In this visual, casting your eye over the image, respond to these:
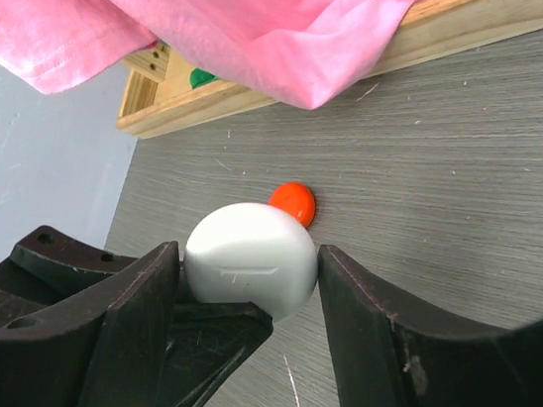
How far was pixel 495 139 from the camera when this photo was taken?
27.2cm

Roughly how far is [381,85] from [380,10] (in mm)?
74

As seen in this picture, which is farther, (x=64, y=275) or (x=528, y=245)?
(x=528, y=245)

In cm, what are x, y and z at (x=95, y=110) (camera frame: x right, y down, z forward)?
(-29.3, -15.5, 63.4)

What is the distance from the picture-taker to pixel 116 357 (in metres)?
0.082

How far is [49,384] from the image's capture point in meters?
0.056

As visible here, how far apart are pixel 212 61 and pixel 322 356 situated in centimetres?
23.7

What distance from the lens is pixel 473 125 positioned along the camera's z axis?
28.5cm

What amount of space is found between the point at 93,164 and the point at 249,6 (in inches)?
17.34

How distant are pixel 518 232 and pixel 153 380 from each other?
0.775 ft

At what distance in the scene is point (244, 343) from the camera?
0.448 feet

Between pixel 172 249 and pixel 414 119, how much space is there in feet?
0.812

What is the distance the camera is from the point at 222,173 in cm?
46.7

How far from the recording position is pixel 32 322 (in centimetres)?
7.3

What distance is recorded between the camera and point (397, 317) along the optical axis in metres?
0.078

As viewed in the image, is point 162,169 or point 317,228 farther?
point 162,169

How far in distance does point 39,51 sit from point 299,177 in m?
0.241

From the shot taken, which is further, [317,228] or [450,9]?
[317,228]

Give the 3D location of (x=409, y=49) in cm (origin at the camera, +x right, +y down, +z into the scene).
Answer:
(10.8, -12.1, 31.0)

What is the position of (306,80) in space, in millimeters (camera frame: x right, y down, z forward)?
(28, -97, 309)

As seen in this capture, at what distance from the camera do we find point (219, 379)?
0.468 ft

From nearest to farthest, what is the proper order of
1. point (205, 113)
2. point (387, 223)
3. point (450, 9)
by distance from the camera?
point (450, 9) < point (387, 223) < point (205, 113)

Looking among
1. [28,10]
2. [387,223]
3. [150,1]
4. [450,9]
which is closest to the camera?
[28,10]
